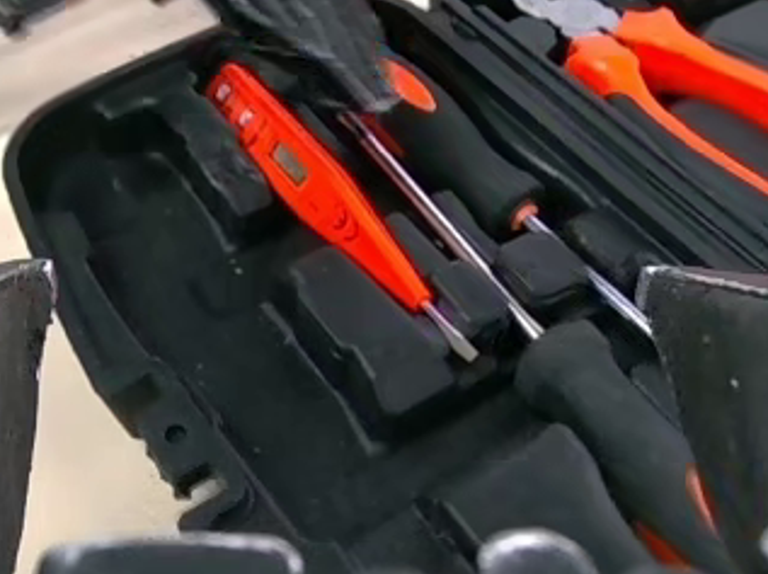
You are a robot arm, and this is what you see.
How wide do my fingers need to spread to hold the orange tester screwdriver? Approximately 1.6cm.
